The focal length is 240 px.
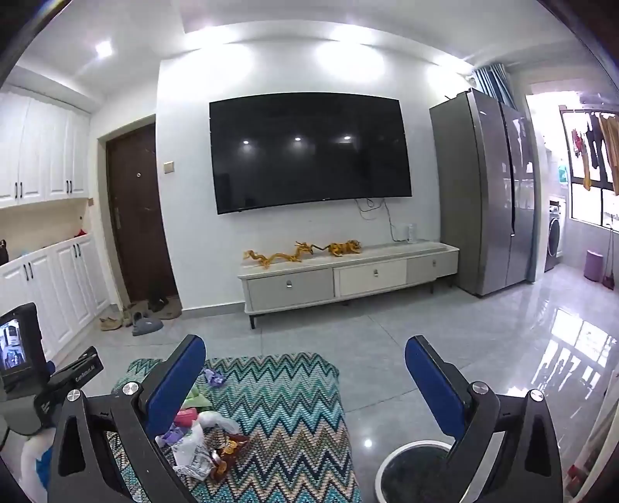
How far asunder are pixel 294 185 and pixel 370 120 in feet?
2.75

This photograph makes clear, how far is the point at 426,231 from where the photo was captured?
2015mm

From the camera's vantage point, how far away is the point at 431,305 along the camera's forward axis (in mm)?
1677

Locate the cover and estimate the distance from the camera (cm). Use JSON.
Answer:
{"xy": [279, 406], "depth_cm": 42.8}

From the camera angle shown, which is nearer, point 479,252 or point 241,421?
point 241,421

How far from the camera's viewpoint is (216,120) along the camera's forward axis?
1.40m

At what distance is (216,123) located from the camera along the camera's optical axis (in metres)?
1.41

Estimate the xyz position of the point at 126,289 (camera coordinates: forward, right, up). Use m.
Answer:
(2.206, -2.095, -0.237)

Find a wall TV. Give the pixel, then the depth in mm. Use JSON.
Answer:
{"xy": [309, 154], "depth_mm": 1605}

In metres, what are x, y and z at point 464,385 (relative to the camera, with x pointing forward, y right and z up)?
(0.069, 0.062, -0.045)

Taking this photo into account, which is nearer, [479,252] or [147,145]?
[479,252]

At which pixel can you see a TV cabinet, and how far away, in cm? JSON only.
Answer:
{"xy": [348, 279], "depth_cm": 168.2}

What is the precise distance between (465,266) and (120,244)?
139.27 inches

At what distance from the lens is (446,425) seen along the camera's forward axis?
0.07 metres

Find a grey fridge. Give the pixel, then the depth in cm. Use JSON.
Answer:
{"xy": [483, 193], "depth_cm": 139.8}

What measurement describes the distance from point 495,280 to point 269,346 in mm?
1931

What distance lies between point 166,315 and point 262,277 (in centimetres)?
112.1

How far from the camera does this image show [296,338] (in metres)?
1.50

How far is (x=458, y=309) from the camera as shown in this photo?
154.7 centimetres

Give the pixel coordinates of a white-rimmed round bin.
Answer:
[409, 472]

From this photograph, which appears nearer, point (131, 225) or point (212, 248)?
point (212, 248)

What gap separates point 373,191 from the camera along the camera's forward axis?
5.796 feet
